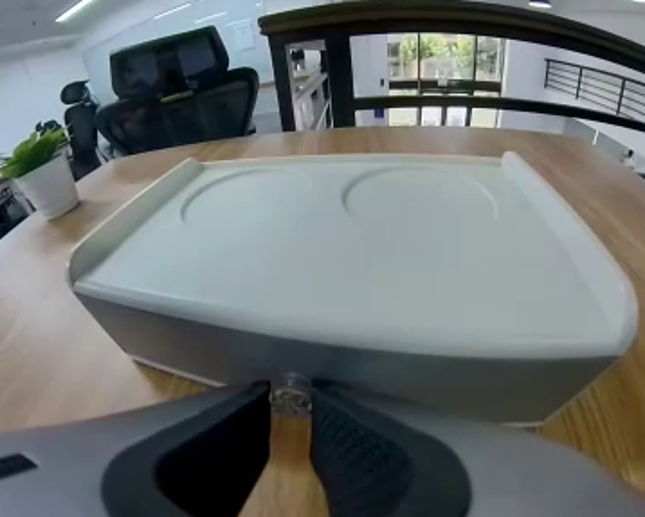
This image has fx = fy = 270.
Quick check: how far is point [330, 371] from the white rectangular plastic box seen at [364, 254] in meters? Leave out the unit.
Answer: 0.052
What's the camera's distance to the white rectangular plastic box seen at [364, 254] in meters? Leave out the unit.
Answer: 0.122
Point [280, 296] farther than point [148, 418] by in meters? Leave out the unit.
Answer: 0.046
